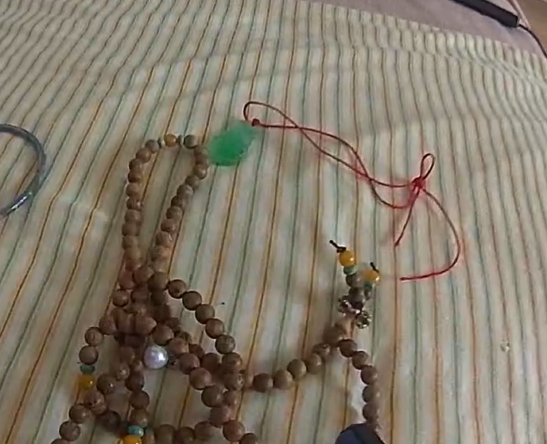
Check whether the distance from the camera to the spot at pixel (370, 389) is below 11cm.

No.

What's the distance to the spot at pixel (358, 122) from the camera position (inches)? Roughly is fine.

10in.

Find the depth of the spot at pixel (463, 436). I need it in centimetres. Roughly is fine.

16cm.

